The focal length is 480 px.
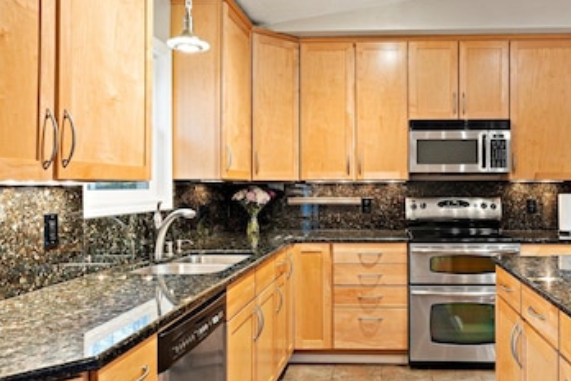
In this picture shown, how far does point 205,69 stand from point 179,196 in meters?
0.82

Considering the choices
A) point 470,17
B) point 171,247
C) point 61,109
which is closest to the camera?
point 61,109

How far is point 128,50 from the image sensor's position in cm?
182

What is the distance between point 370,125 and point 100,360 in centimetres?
282

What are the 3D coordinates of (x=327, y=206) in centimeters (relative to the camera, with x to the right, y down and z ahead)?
(37, 13, 397)

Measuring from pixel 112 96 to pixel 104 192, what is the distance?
0.75 metres

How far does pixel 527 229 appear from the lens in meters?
3.60

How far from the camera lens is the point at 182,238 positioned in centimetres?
307

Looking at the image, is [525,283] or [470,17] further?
[470,17]

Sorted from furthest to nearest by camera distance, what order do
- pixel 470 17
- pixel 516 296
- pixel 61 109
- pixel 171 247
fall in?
pixel 470 17 → pixel 171 247 → pixel 516 296 → pixel 61 109

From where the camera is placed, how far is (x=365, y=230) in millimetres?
3821

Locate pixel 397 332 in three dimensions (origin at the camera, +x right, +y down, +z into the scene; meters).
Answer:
(0.80, 1.00, 3.30)

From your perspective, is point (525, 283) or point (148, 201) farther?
point (148, 201)

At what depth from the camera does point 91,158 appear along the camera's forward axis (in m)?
1.59

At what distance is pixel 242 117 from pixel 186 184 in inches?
22.8

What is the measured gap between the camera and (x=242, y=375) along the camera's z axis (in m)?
2.21

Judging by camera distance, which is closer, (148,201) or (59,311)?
(59,311)

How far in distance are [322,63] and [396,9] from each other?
0.67m

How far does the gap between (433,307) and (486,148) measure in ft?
3.99

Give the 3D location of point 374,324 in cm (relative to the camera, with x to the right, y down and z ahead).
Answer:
(65, 94, 334)

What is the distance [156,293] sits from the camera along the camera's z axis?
5.60ft

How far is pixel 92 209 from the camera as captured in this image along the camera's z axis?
220cm

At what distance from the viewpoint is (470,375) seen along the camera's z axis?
3068mm
